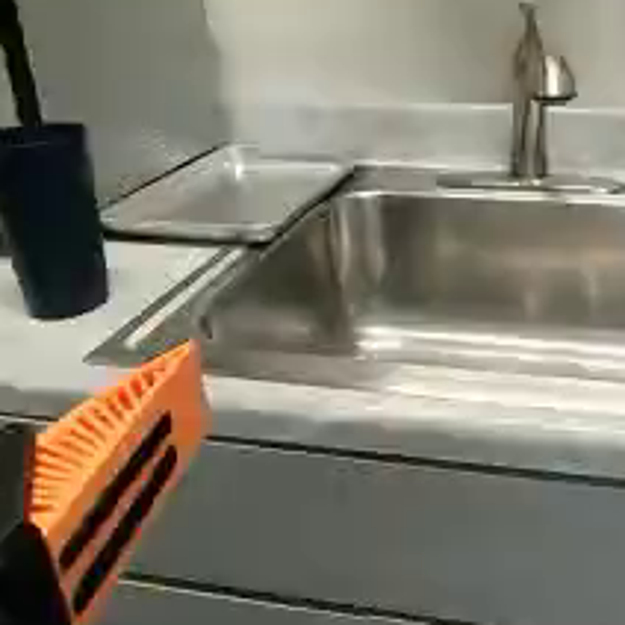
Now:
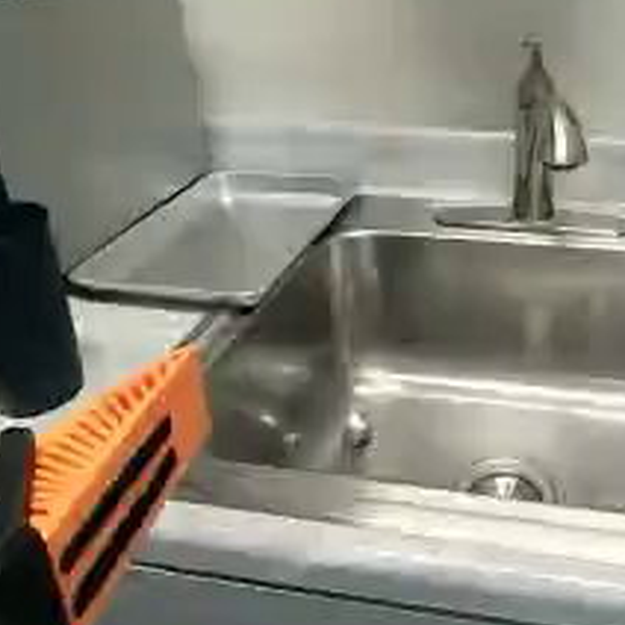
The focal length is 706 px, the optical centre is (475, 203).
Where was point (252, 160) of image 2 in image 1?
[265, 136]
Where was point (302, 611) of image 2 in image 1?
[314, 475]
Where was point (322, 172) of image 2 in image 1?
[331, 147]
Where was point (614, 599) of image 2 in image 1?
[603, 443]
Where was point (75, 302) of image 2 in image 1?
[103, 234]
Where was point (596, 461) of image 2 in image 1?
hidden
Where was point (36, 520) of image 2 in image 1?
on the gripper
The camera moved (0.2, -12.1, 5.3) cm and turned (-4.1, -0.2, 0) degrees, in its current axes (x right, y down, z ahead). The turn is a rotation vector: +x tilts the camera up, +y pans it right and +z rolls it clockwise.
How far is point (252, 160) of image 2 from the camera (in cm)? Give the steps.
Match in image 1: (265, 136)
Lens distortion: small
Without the rotation = (265, 136) rotated by (4.1, 0.2, 0) degrees = (266, 85)
Parallax in y = 85 − 160 = -75 px
Pixels from centre = 85 − 203 = -118 px
Depth = (focal length × move down − pixels from centre × move ahead) / parallax = (706 × (-12.1) − (-118) × 5.3) / (-75) = (-8542.6 − (-625.4)) / (-75) = -7917.2 / (-75) = 105.6 cm
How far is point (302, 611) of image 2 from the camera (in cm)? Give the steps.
Match in image 1: (314, 475)
Lens distortion: small
Without the rotation = (314, 475) rotated by (4.1, 0.2, 0) degrees = (320, 418)
Parallax in y = 418 − 611 = -193 px
Pixels from centre = 418 − 203 = 215 px
Depth = (focal length × move down − pixels from centre × move ahead) / parallax = (706 × (-12.1) − 215 × 5.3) / (-193) = (-8542.6 − 1139.5) / (-193) = -9682.1 / (-193) = 50.2 cm
